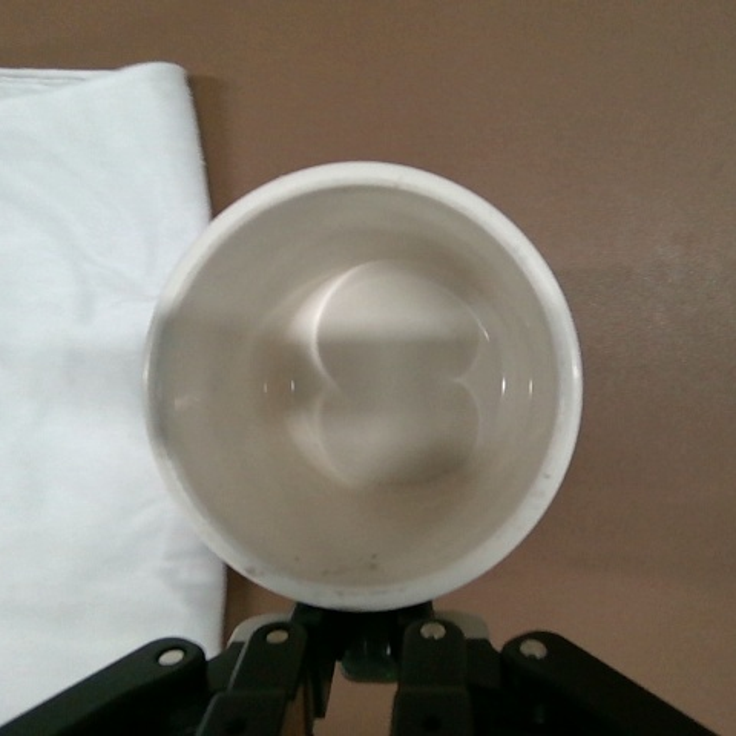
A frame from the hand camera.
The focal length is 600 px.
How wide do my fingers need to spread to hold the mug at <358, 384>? 92 millimetres
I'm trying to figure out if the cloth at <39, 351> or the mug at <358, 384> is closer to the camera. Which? the mug
